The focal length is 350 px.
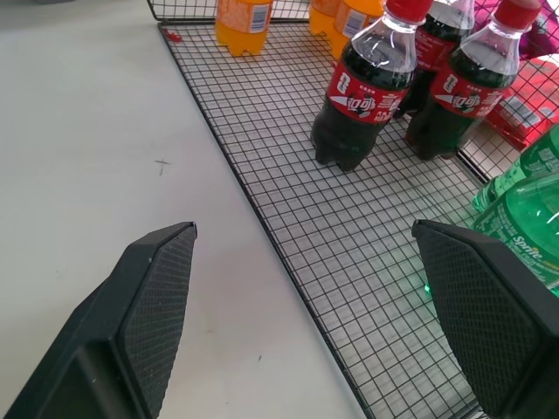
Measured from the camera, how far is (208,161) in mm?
308

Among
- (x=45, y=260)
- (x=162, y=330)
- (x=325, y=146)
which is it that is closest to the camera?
(x=162, y=330)

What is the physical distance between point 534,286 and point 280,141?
29.7cm

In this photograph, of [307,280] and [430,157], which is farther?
[430,157]

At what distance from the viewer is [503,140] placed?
0.436 meters

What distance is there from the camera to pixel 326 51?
0.470m

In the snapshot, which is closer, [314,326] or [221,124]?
[314,326]

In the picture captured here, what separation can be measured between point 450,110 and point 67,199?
13.56 inches

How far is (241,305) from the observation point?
238 mm

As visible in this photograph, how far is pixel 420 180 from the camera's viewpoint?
361 mm

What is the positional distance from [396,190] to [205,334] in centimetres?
22.8

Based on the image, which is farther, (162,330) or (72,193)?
(72,193)

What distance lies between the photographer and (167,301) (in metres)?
0.077

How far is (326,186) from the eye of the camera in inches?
12.78

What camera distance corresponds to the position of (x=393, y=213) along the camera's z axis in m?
0.322

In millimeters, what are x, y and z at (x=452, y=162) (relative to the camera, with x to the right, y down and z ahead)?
(203, -53, 393)

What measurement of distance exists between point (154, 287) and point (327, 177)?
0.903 ft

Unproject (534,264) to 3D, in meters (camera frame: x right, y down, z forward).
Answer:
(0.162, 0.035, 0.213)

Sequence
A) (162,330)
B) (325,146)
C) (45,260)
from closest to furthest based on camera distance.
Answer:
(162,330) < (45,260) < (325,146)

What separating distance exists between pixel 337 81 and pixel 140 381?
27.1cm

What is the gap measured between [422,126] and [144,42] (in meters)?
0.326

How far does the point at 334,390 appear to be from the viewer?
21.9cm

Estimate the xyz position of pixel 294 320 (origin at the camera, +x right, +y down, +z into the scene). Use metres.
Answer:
(0.013, 0.079, 0.240)
